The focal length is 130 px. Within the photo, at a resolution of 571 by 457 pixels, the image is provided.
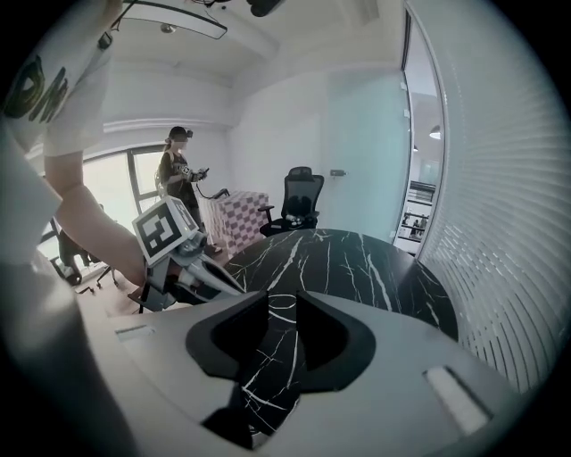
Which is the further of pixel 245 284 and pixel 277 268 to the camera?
pixel 277 268

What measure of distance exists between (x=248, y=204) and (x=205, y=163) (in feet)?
5.792

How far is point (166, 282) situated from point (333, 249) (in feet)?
2.012

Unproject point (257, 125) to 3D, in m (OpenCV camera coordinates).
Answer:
(-0.456, -1.706, 1.966)

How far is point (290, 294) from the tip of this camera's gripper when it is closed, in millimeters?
320

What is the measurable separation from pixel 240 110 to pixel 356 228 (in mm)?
2873

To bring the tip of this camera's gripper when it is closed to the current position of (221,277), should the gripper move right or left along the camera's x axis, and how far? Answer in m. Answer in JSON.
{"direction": "left", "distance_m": 0.107}

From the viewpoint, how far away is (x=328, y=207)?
5.920 feet

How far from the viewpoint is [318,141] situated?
5.108 feet

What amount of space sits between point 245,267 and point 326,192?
61.44 inches

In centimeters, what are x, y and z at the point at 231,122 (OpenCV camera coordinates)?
(-106.4, -208.0, 223.7)

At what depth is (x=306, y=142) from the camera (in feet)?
5.408

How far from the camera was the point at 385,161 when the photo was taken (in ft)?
3.985

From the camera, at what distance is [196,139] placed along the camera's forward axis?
209.3cm

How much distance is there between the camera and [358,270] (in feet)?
1.558

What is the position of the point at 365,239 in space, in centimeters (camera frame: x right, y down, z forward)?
(44.3, 7.6, 67.1)

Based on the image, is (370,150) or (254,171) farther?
(254,171)

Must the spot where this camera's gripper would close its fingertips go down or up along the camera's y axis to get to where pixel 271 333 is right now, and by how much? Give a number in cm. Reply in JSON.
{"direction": "down", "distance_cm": 20.8}

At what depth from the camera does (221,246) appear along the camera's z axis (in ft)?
5.970

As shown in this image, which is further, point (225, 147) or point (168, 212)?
point (225, 147)

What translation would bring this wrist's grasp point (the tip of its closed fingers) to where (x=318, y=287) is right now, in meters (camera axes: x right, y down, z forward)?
(0.118, 0.151, 0.306)

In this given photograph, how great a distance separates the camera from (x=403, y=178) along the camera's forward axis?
1169 mm

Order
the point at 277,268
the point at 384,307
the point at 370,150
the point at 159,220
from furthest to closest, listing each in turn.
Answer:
the point at 370,150 → the point at 277,268 → the point at 384,307 → the point at 159,220

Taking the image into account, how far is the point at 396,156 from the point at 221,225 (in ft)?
6.827

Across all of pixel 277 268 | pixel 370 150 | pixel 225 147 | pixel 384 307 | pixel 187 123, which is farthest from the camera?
pixel 225 147

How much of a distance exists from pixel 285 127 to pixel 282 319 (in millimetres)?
2204

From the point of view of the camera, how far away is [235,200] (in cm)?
141.5
